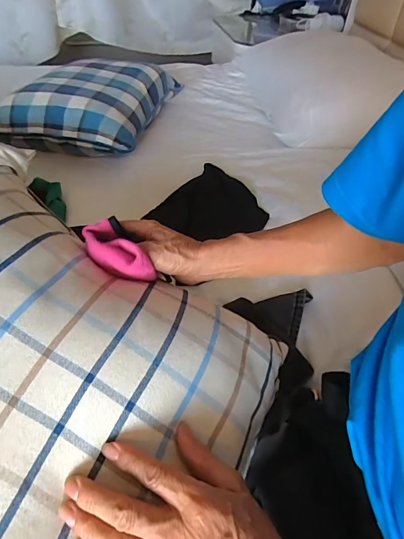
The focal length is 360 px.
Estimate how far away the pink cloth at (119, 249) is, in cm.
39.6
